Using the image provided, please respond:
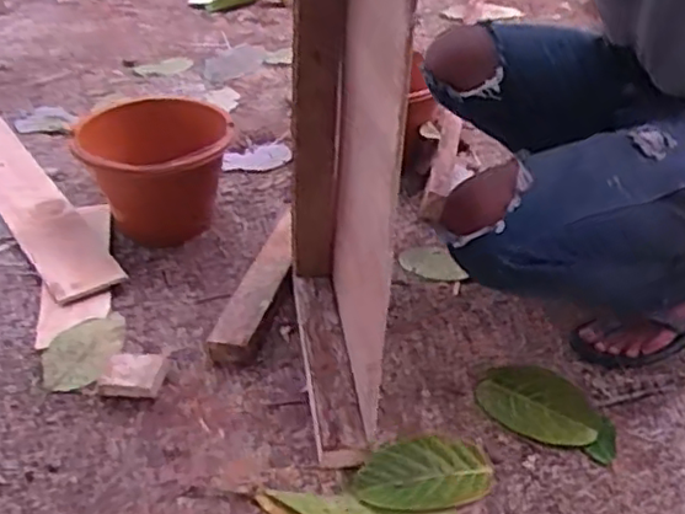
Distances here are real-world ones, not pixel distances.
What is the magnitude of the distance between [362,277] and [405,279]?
1.117ft

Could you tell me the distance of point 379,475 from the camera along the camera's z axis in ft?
2.857

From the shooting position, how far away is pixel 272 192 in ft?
4.775

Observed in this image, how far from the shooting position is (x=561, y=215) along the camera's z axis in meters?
0.824

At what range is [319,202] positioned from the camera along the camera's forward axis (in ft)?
3.551

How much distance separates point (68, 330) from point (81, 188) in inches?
20.12

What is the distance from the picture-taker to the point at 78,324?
3.663ft

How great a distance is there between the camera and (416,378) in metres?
1.028

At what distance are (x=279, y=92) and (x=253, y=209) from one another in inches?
21.07

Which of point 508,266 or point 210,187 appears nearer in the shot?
point 508,266

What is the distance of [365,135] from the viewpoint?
0.947 meters

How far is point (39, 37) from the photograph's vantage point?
2.305 metres

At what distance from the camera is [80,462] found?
0.918 m

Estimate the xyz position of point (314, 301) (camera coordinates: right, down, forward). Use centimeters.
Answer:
(-3.9, 6.3, 109.0)

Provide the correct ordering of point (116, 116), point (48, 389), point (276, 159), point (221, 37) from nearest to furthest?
1. point (48, 389)
2. point (116, 116)
3. point (276, 159)
4. point (221, 37)

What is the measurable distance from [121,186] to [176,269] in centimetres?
16.3

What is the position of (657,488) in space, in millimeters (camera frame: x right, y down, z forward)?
(353, 260, 862)

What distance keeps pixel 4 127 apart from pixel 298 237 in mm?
876

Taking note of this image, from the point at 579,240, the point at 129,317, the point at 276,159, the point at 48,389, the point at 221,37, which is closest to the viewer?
the point at 579,240

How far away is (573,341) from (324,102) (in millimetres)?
465

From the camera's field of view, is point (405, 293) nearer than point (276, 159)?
Yes

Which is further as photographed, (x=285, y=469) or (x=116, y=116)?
(x=116, y=116)

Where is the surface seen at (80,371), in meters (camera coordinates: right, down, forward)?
(-0.345, 0.152, 1.031)
